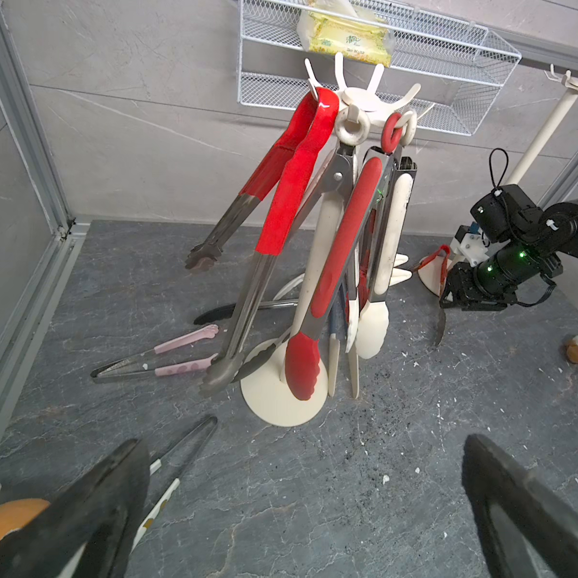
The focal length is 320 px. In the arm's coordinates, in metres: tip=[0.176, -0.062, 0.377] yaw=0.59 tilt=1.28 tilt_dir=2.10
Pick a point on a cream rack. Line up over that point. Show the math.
Cream rack: at (363, 97)
Going straight down, the gripper lands: below the image
Offset right in the image ~ 0.036 m
Offset up in the image ~ 0.213 m
Image right, in the arm's axes = (cos(yaw), sin(yaw)) = (cos(0.59), sin(0.59)) = (0.831, 0.556)
Image up, in the arm's axes = (-sin(yaw), cos(yaw)) = (-0.556, 0.831)
Move = offset right * image right + offset up * image up = 0.036 * (0.831, 0.556) + 0.213 * (-0.556, 0.831) = (-0.089, 0.197) m
Target = tip + move = (0.176, -0.062) + (-0.089, 0.197) = (0.087, 0.135) m
Distance to move = sqrt((-0.089)**2 + 0.197**2) = 0.216 m
Lined up before the move (within 0.02 m)? 0.216 >= 0.02, so no
